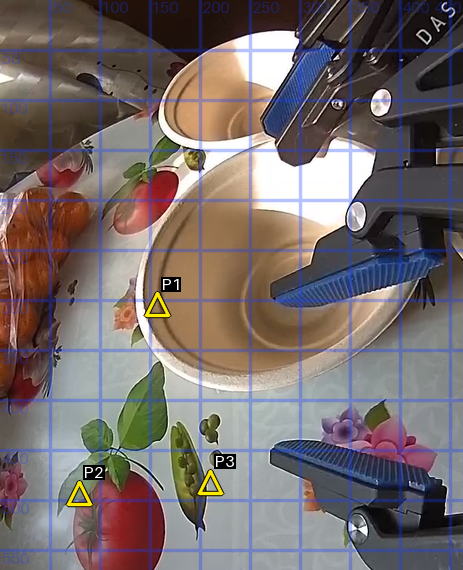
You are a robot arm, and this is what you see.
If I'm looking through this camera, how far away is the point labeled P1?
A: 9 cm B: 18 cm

B

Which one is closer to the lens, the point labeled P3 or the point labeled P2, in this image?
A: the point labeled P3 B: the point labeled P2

A

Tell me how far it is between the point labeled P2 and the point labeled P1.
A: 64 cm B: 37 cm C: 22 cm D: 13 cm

D

